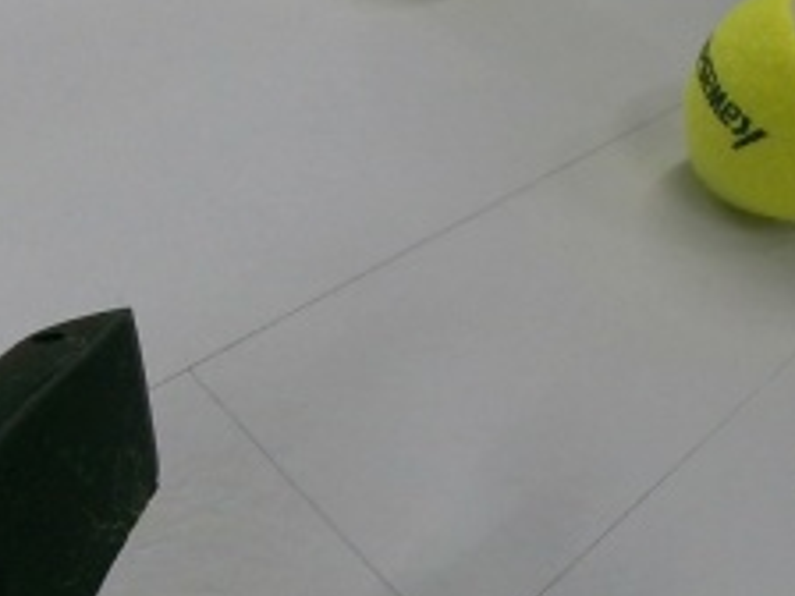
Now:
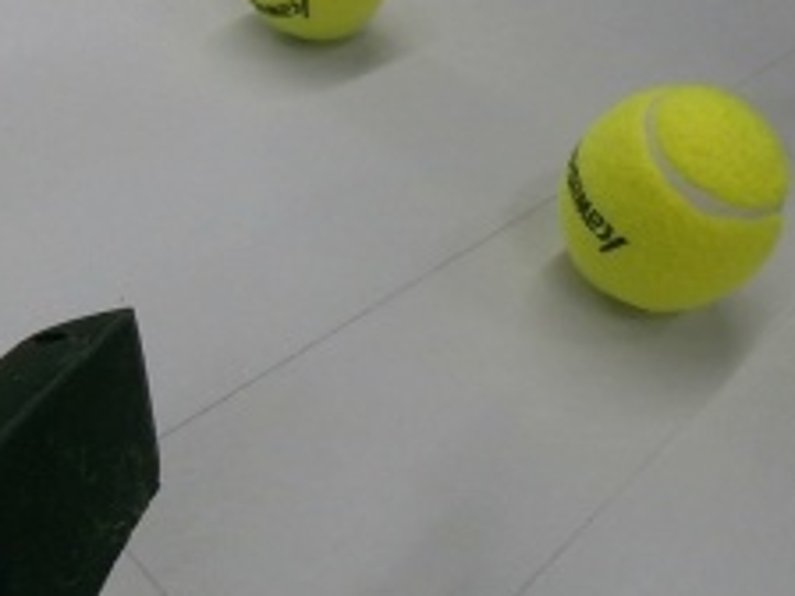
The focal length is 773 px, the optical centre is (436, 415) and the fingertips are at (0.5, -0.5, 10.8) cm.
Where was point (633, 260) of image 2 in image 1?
[771, 156]
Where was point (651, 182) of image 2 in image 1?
out of view
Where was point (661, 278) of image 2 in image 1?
out of view
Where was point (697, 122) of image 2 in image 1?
out of view
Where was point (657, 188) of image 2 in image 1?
out of view
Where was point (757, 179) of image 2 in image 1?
out of view
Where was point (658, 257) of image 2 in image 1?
out of view
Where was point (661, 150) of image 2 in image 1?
out of view
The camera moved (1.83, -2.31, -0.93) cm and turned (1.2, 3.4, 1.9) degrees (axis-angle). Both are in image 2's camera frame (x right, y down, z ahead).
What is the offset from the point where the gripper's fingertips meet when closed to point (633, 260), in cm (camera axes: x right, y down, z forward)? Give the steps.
Match in image 1: (771, 156)
Lens distortion: small
Corrected for the turn = (771, 156) rotated by (-1.2, -3.4, -1.9) degrees = (708, 170)
Parallax in y = 170 - 260 = -90 px
Pixels from centre = 170 - 415 = -245 px
Depth = (focal length * move down - pixels from centre * move ahead) / parallax = (773 * (-2.31) - (-245) * (-0.93)) / (-90) = (-1785.63 - 227.85) / (-90) = -2013.48 / (-90) = 22.4 cm
Right of the camera = (x - centre x) * depth / focal length = (633 - 436) * 22.4 / 773 = 5.7 cm
Down from the camera = (y - centre y) * depth / focal length = (260 - 415) * 22.4 / 773 = -4.5 cm
From the fingertips = (right, down, depth) - fingertips = (5.7, -4.5, 22.4) - (0.5, -0.5, 10.8) = (5.2, -4.0, 11.6) cm
Would the fingertips close on that exact spot? no
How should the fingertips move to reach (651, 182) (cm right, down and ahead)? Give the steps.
Match in image 1: out of view, so can't triangulate
Depth ≈ 20.8 cm
Right of the camera = (x - centre x) * depth / focal length = (651 - 436) * 20.8 / 773 = 5.8 cm
Down from the camera = (y - centre y) * depth / focal length = (182 - 415) * 20.8 / 773 = -6.3 cm
From the fingertips = (right, down, depth) - fingertips = (5.8, -6.3, 20.8) - (0.5, -0.5, 10.8) = (5.3, -5.8, 10.0) cm
Would the fingertips close on that exact spot? no
